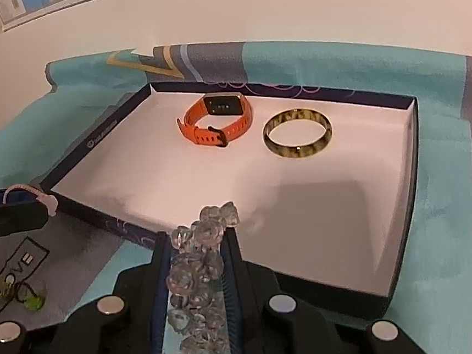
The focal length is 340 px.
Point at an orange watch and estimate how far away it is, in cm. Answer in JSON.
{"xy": [213, 104], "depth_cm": 34.7}
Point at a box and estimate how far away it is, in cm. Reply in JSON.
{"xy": [326, 219], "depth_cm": 21.8}
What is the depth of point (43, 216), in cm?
18.5
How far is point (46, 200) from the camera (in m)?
0.192
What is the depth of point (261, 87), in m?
0.324
